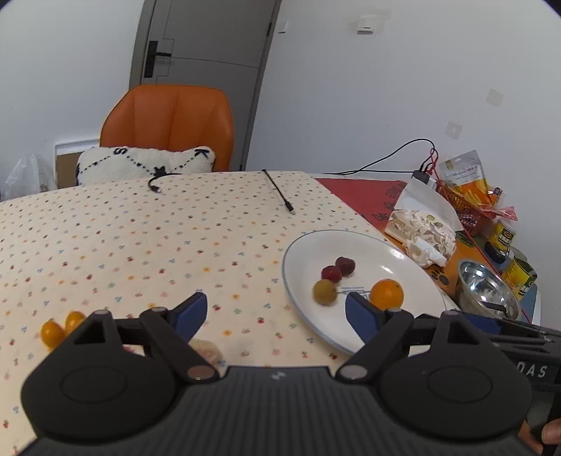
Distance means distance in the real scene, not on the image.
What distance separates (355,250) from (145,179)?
40.4 centimetres

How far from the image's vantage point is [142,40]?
105.2cm

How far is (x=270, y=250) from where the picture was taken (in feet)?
1.162

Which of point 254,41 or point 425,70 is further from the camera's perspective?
point 254,41

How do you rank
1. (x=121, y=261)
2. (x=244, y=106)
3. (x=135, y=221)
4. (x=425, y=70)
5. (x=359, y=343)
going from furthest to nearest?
(x=244, y=106)
(x=425, y=70)
(x=135, y=221)
(x=121, y=261)
(x=359, y=343)

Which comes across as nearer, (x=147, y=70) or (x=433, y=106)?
(x=433, y=106)

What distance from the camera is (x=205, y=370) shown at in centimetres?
6.1

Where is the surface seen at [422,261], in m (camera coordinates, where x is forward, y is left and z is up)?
(0.390, -0.244, -0.045)

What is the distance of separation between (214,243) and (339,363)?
213 millimetres

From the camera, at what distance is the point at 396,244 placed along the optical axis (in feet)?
1.478

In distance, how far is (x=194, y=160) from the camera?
0.761 metres

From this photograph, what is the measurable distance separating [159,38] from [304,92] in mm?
942

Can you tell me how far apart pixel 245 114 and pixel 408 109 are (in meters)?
1.221

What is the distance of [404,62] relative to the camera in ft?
2.530

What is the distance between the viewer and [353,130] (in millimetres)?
1070

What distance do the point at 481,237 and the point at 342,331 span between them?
0.669 meters

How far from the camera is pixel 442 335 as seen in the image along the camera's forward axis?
0.073m

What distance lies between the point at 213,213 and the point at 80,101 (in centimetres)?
145.8

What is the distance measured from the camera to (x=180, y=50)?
1.213 metres

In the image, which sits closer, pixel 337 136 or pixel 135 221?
pixel 135 221

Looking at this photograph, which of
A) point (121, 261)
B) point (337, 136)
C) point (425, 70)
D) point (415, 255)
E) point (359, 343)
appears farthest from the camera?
point (337, 136)

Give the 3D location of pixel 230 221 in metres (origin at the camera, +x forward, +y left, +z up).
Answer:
(0.391, 0.071, 0.020)

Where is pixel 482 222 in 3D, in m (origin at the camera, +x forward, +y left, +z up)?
(0.585, -0.595, 0.035)
